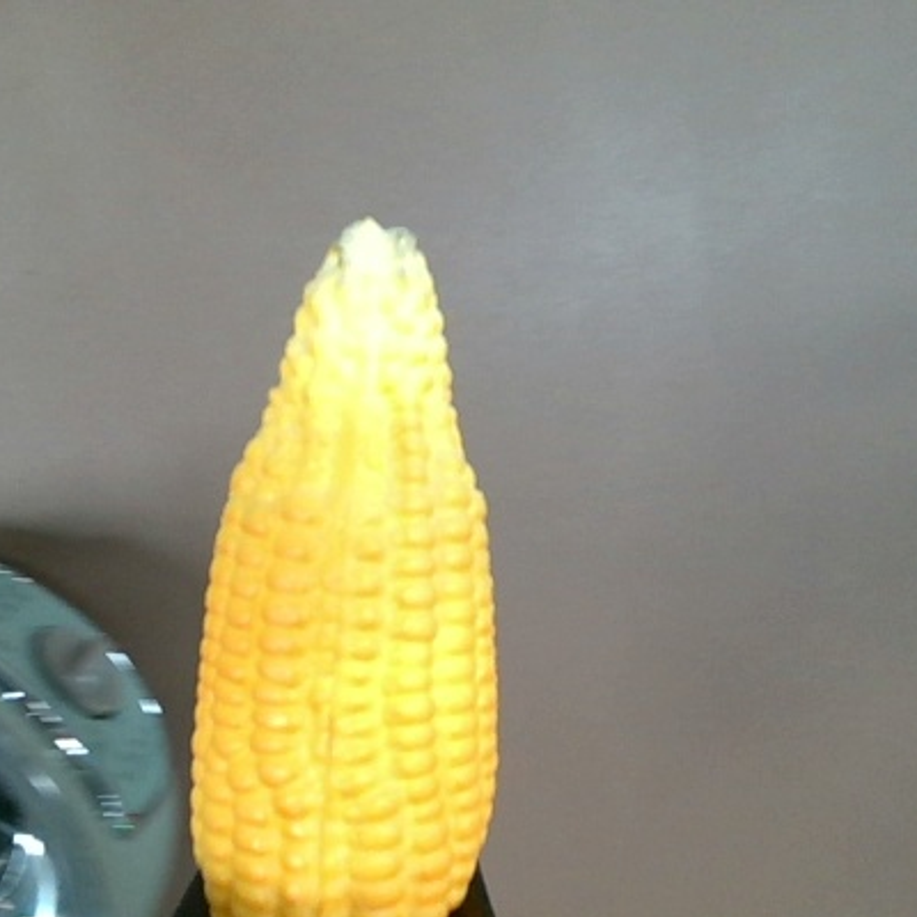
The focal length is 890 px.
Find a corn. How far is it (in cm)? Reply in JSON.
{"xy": [347, 682], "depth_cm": 11.3}
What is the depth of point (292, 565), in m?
0.11
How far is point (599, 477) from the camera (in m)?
0.41
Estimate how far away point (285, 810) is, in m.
0.12
